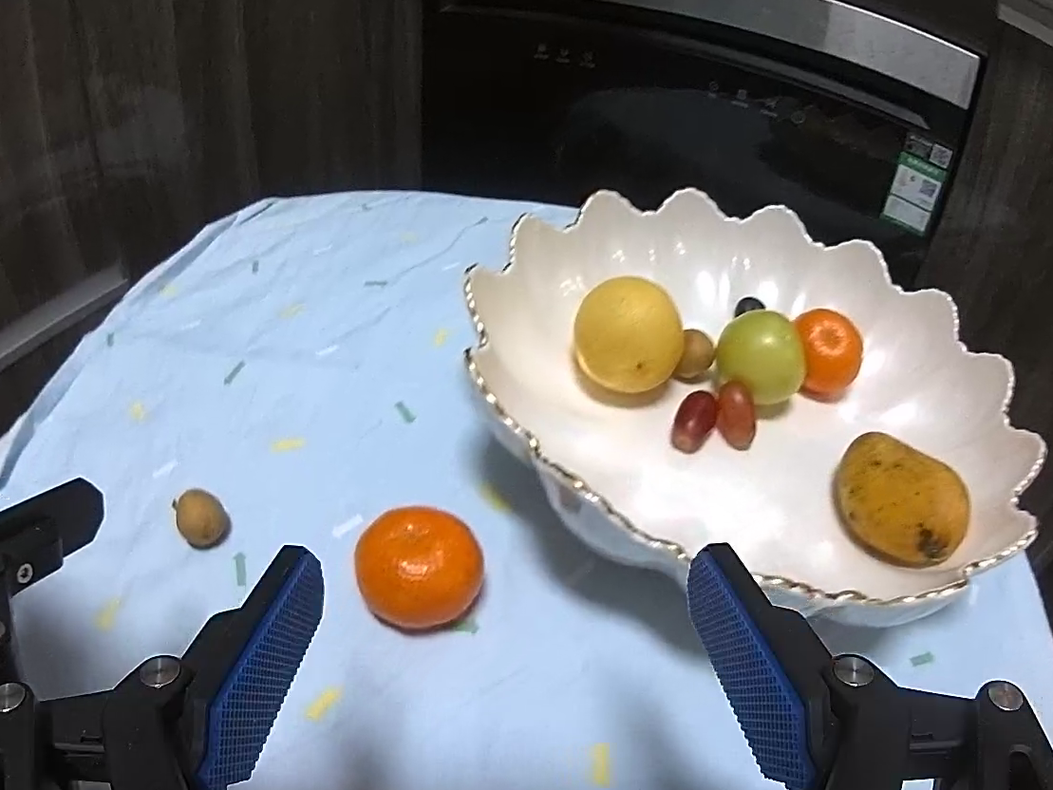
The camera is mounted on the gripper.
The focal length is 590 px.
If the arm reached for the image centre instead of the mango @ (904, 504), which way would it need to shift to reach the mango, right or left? right
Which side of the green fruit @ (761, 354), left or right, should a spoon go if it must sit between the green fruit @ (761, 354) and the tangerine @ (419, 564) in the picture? left
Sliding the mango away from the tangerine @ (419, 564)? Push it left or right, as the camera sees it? right
